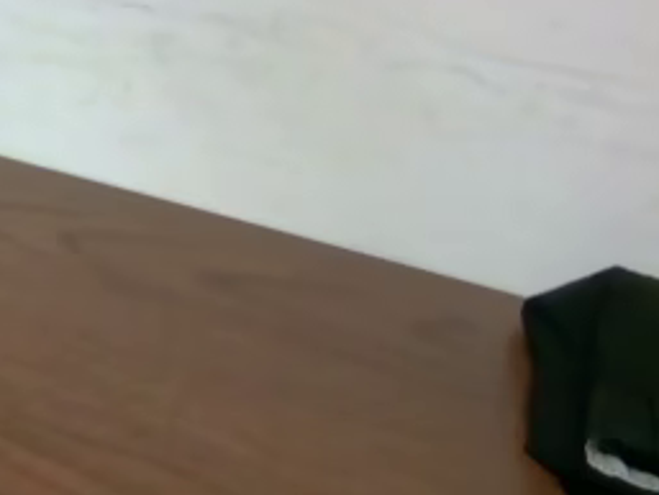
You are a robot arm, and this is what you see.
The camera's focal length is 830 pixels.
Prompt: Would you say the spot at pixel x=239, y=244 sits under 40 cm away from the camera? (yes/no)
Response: no

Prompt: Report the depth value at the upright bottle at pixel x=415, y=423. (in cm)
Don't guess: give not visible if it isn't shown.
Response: not visible

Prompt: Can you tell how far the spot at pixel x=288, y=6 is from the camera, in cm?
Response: approx. 58.1 cm

